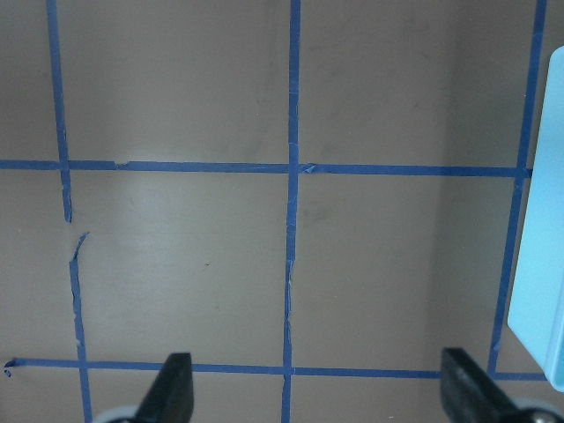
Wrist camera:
Straight-line distance, the spot at (274,368) to the spot at (418,238)?
[A] 0.385 m
[B] 1.121 m
[C] 0.225 m
[D] 0.657 m
Answer: C
camera to the spot at (259,182) distance pls
[A] 0.439 m
[B] 0.244 m
Answer: A
How far off is the spot at (259,182) from the spot at (98,62)?
[A] 0.205 m
[B] 0.349 m
Answer: A
For this image, determine the depth of the spot at (193,17).
[A] 0.406 m
[B] 0.195 m
[C] 0.045 m
[D] 0.093 m
Answer: A
Depth reading at the spot at (98,62)?
[A] 0.249 m
[B] 0.418 m
Answer: B
How far does the camera sit from the spot at (488,74)?
[A] 0.683 m
[B] 1.144 m
[C] 0.408 m
Answer: C
How far into the scene is the spot at (274,368), counting from the camera?
[A] 0.115 m
[B] 0.056 m
[C] 0.485 m
[D] 0.236 m
Answer: C
what depth is the spot at (17,149) at
[A] 0.440 m
[B] 0.219 m
[C] 0.054 m
[D] 0.109 m
Answer: A
